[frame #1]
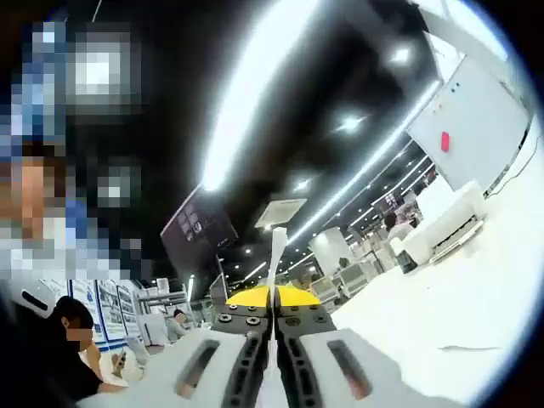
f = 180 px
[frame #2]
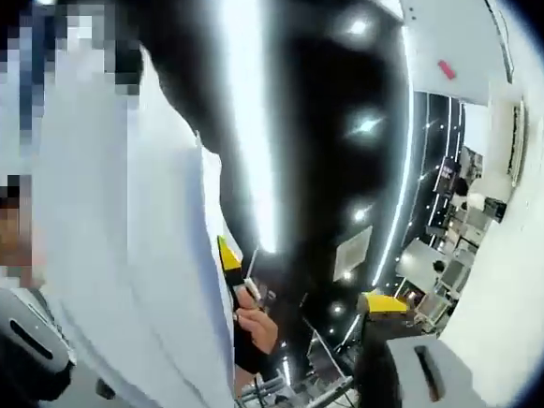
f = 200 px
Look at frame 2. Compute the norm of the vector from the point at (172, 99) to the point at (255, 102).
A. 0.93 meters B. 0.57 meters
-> A
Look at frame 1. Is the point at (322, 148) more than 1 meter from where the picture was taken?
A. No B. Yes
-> B
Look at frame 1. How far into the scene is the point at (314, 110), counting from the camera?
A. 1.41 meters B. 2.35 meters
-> B
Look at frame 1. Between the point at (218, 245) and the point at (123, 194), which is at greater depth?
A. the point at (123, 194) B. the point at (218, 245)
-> A
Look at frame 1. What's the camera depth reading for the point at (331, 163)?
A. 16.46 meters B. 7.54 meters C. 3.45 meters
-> C
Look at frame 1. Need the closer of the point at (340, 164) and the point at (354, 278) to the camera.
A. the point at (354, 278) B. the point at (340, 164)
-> A
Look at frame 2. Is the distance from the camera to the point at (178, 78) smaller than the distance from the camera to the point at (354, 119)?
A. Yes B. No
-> A
